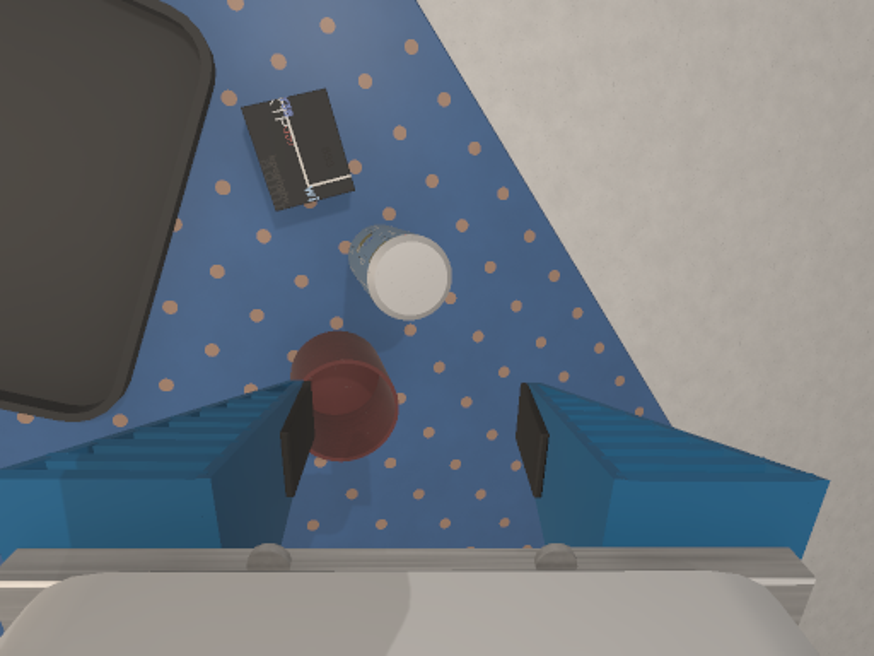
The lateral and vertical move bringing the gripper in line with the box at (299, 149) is 3.3 in left and 1.8 in up.
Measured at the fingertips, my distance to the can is 7.8 in.
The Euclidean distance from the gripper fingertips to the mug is 13.7 in.
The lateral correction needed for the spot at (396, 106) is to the left.
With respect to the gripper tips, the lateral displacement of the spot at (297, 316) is 4.1 in left.
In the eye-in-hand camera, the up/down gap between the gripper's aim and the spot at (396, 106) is 3.0 in up.
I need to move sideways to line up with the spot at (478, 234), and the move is 2.1 in right.
